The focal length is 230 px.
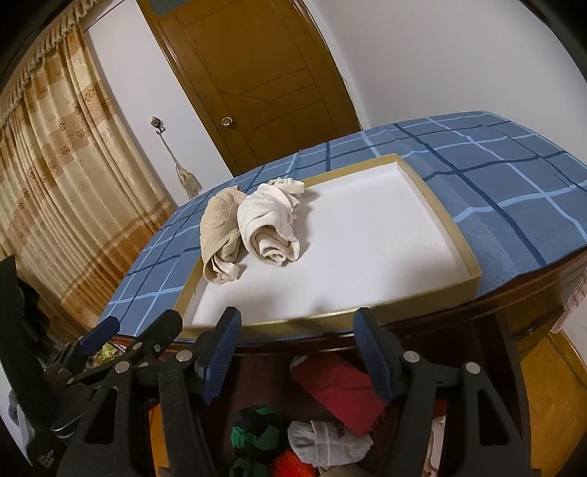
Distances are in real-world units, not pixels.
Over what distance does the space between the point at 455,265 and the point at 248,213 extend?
0.218 metres

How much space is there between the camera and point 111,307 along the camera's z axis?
1.380 feet

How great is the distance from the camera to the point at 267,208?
0.245m

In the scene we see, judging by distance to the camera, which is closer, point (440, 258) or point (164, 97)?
point (440, 258)

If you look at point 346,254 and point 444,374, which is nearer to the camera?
point 444,374

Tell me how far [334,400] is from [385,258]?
0.180 meters

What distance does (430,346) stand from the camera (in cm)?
25.2

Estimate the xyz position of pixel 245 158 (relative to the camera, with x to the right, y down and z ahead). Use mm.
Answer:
(-315, -591, 1300)

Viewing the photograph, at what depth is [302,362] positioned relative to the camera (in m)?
0.284

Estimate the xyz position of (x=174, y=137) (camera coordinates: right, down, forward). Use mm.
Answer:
(-745, -708, 1100)

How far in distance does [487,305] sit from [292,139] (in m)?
1.397

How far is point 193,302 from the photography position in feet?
0.892

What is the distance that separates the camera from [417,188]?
245mm

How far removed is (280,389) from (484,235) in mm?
335

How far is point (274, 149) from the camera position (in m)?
1.310

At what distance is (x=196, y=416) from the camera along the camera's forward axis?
49mm

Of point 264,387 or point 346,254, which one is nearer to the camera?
point 346,254
